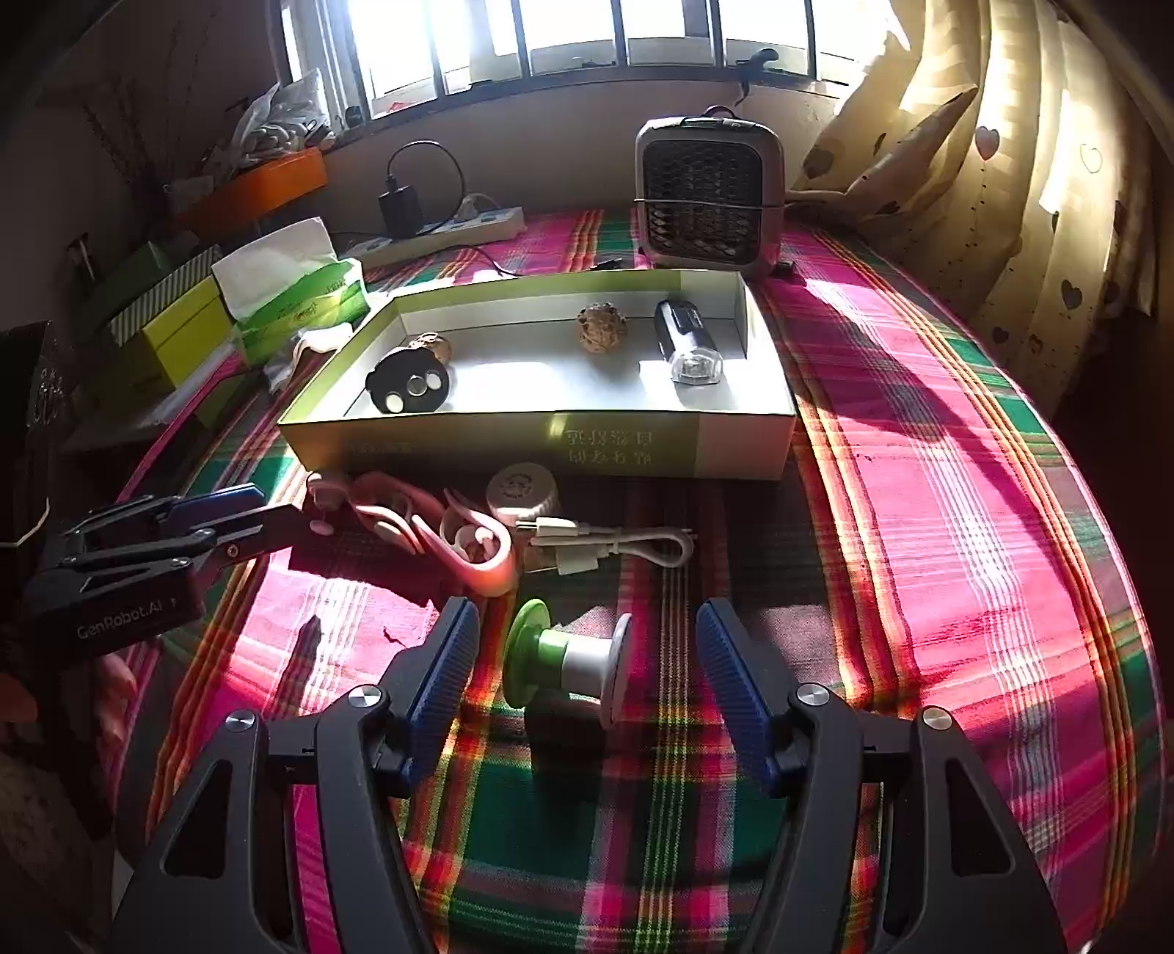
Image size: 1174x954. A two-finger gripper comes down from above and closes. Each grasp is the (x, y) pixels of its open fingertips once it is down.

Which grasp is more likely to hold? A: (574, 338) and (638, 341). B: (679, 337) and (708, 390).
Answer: A

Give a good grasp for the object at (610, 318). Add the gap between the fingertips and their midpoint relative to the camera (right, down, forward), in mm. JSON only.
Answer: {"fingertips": [[569, 327], [631, 365]], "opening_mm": 64, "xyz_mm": [9, -86, 252]}

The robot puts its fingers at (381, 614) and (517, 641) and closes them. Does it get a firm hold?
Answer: No

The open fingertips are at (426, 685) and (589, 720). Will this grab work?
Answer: No

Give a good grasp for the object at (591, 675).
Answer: [[492, 660], [661, 690]]

